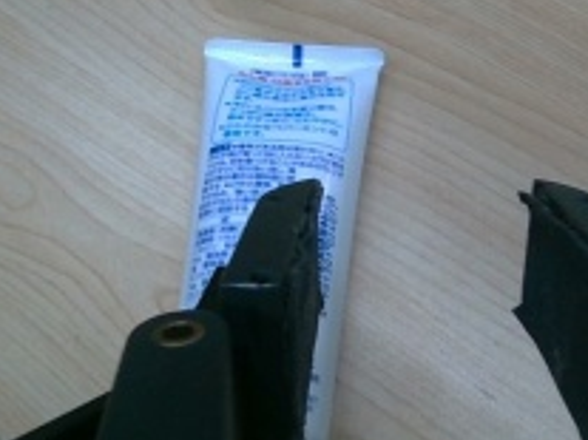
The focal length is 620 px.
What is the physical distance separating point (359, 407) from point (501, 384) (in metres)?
0.041

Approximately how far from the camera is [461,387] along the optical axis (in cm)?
17.3

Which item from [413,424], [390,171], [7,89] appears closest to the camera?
[413,424]

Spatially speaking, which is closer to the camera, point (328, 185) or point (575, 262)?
point (575, 262)

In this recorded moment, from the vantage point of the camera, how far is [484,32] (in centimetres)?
21.5

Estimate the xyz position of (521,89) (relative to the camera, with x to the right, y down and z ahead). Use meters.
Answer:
(0.080, -0.046, 0.205)

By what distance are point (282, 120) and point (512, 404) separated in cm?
10.6

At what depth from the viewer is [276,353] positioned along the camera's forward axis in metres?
0.081

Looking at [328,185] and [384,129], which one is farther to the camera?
[384,129]

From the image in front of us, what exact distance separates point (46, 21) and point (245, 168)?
0.367 feet

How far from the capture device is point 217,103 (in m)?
0.194

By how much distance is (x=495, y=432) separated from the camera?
6.59 inches

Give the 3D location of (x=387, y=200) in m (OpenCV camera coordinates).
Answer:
(0.030, -0.006, 0.195)

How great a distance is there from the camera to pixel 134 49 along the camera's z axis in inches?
8.87

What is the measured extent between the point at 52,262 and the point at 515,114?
15.6 centimetres

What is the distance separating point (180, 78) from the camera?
0.219 metres

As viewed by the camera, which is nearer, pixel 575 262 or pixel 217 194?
pixel 575 262

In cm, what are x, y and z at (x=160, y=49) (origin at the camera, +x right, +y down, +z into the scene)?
(-4.7, -6.1, 22.4)

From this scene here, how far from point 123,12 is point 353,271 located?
130 mm

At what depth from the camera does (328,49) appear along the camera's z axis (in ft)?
0.682

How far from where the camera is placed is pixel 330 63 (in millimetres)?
206

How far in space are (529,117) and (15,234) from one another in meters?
0.171

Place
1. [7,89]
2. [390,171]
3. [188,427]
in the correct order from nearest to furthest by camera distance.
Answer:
1. [188,427]
2. [390,171]
3. [7,89]
